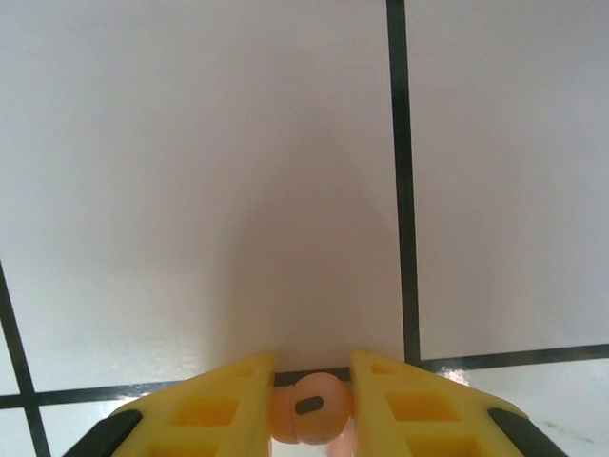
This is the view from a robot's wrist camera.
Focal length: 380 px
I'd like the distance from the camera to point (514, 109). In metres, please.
Point (514, 109) sits about 0.083 m away.
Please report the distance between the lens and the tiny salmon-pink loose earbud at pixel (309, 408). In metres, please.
It's roughly 0.086 m from the lens.
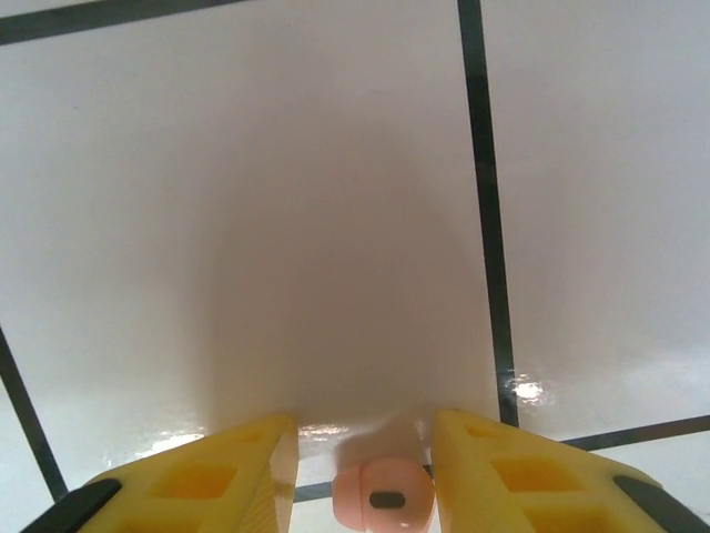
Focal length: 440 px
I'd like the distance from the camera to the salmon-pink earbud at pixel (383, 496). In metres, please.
The salmon-pink earbud at pixel (383, 496) sits about 0.088 m away.
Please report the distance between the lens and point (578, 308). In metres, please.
It's roughly 0.088 m from the lens.
